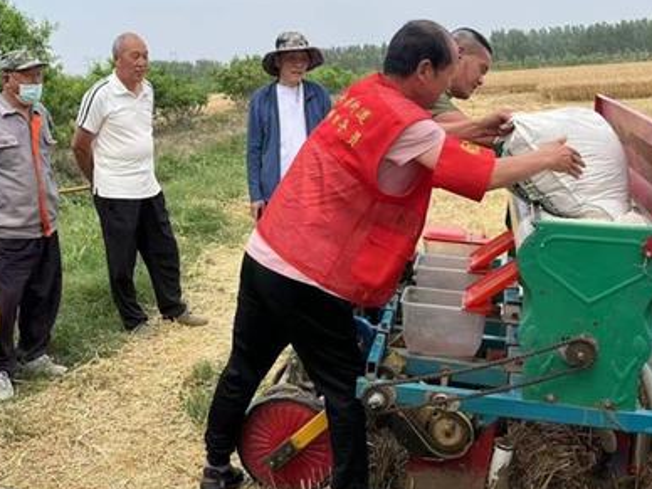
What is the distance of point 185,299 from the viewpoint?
20.9 ft

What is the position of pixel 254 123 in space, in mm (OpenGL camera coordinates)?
(-431, 726, -5265)

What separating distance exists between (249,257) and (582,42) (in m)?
79.9

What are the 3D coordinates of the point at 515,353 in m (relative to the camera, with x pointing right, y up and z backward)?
(0.64, -0.37, -3.06)

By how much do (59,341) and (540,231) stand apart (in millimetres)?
3423

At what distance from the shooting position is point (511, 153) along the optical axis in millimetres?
3371

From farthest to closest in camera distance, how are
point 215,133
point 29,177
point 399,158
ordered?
1. point 215,133
2. point 29,177
3. point 399,158

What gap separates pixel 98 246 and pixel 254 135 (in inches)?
115

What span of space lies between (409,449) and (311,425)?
359 millimetres

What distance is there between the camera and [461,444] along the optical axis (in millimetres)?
3108

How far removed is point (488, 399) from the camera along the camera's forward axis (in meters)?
2.95

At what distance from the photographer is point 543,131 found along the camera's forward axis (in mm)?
3254

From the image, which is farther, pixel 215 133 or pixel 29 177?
pixel 215 133

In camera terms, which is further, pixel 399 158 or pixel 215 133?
pixel 215 133

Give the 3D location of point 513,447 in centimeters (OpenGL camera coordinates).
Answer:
(68, -74, -328)

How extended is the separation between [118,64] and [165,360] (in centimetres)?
181

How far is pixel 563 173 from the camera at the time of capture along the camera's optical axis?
10.1 ft

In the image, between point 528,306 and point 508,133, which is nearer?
point 528,306

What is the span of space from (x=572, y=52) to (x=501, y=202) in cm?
7047

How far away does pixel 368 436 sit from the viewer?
11.4ft

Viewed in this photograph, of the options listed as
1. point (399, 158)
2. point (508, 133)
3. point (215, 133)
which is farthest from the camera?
point (215, 133)

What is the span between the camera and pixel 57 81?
1474cm

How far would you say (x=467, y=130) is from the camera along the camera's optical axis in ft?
11.6
